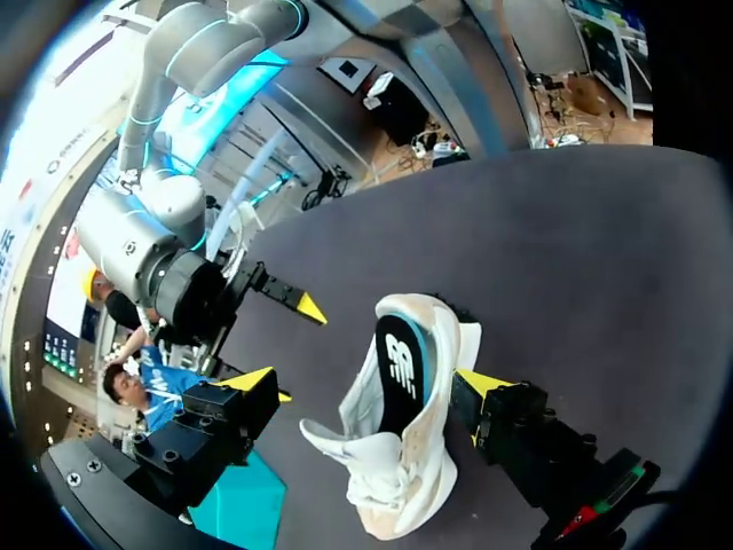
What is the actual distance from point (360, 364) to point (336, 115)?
1.886 metres

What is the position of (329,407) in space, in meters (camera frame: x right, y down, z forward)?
(-0.055, 0.200, 0.343)

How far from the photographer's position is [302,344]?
44.8 centimetres

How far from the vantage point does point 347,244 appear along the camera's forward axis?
0.481 meters

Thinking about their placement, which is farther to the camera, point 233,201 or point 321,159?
point 321,159

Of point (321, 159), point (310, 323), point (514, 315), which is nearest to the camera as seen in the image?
point (514, 315)

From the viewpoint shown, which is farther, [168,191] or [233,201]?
[233,201]

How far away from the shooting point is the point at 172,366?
1687 mm

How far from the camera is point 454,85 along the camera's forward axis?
1.374 feet

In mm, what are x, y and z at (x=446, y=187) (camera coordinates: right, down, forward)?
(137, -157, 371)

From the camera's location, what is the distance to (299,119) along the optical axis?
149.3cm

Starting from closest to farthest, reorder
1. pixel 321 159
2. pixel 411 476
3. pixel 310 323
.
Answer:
pixel 411 476 → pixel 310 323 → pixel 321 159

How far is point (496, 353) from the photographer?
9.01 inches

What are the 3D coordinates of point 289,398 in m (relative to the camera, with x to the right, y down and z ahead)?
(-0.077, 0.120, 0.220)

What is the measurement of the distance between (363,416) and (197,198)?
36.1 cm

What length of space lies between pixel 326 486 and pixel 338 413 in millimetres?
134

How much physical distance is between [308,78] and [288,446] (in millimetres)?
2005

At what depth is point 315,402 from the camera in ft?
1.199

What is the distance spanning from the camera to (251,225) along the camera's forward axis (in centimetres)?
160.7

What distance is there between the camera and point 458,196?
0.348 meters

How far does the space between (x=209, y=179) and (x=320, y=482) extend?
16.590 ft

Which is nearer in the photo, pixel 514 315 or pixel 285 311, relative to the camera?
pixel 514 315

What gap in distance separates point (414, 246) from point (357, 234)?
144mm
